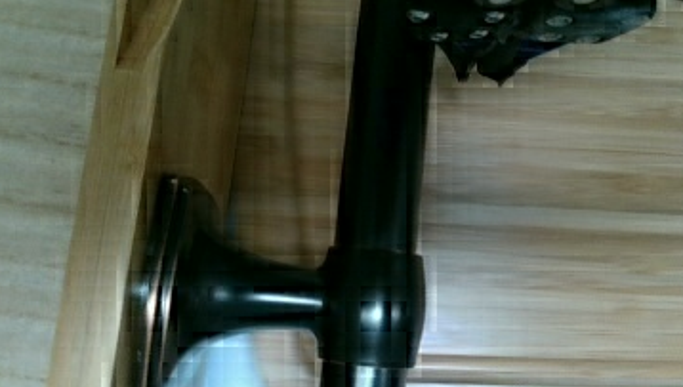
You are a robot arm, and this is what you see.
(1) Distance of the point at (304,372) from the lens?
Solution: ~8.1 in
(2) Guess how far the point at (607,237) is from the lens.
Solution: ~8.3 in
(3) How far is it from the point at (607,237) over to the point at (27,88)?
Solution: ~8.4 in
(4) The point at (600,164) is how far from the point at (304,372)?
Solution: ~5.1 in
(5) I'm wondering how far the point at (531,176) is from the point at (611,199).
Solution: ~1.2 in
